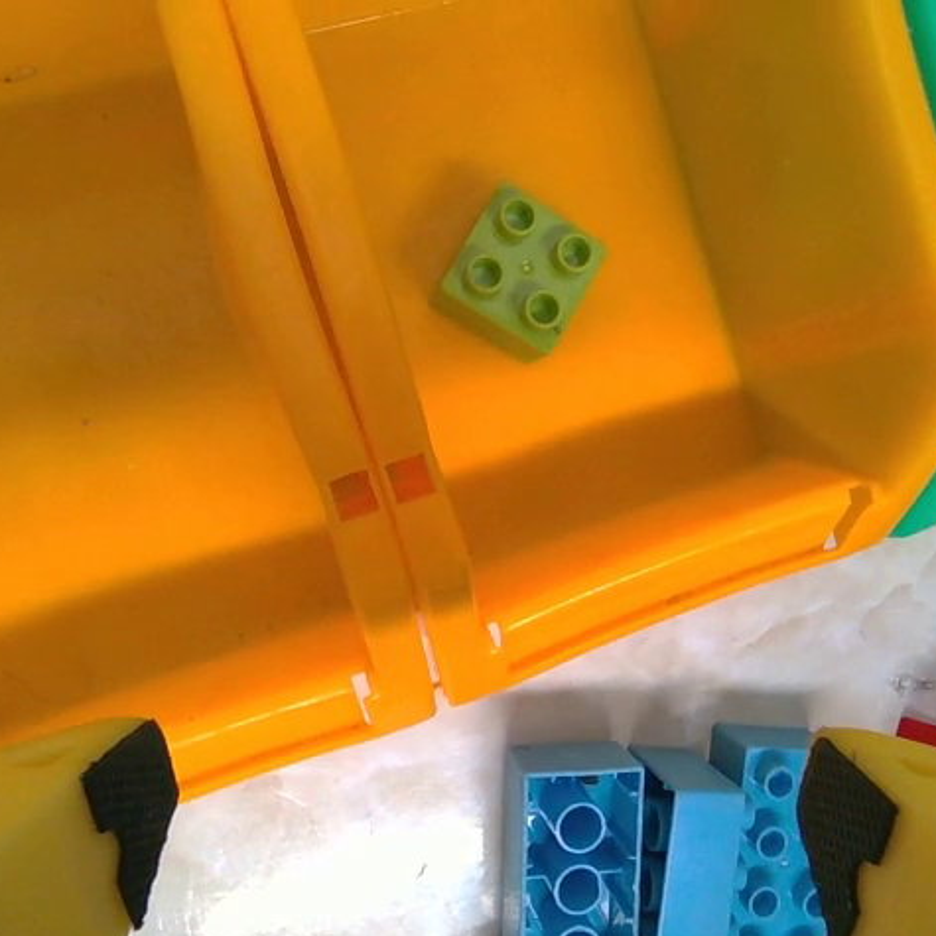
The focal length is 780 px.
Q1. Does the hand's line of travel pass the blue studded plastic brick @ <576, 797> at a distance of 4.5 centimetres or less? Return a boolean.
A1. false

Q2. Along the direction of approach, how far does the blue studded plastic brick @ <576, 797> lie ahead of the tips? No need to be exact.
A2. about 7 centimetres

